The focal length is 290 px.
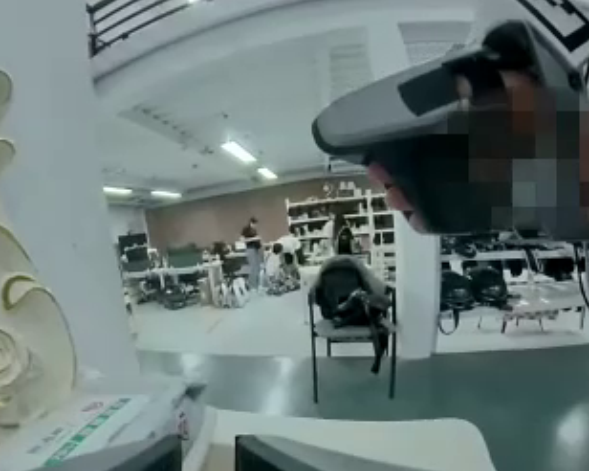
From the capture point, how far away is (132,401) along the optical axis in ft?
0.510

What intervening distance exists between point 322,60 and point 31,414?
10.009 feet

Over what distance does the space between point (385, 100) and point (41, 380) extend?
0.997 feet

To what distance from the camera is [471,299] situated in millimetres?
2142

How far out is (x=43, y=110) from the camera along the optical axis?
0.778 ft

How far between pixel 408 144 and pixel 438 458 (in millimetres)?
312

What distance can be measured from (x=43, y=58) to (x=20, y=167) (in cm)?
15.1

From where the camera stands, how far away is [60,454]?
0.298 ft

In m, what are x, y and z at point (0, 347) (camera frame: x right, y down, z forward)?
(-0.194, 0.069, 0.118)

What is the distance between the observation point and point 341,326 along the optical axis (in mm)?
1570

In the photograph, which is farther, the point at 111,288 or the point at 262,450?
the point at 111,288

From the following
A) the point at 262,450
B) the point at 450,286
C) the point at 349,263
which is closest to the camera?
the point at 262,450

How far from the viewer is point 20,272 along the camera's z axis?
0.158 metres

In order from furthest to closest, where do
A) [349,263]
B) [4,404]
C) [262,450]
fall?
[349,263] → [4,404] → [262,450]

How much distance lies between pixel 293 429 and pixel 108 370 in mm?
251

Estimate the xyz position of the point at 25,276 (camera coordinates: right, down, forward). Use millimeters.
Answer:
(-207, 23, 161)

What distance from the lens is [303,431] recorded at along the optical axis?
1.039ft

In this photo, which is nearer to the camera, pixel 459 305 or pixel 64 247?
pixel 64 247

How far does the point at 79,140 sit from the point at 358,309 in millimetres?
1478

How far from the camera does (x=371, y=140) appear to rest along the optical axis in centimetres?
16.5

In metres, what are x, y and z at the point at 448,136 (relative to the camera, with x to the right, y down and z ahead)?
(0.084, -0.054, 0.159)

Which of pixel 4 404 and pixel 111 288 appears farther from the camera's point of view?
pixel 111 288

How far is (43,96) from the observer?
23.7 centimetres
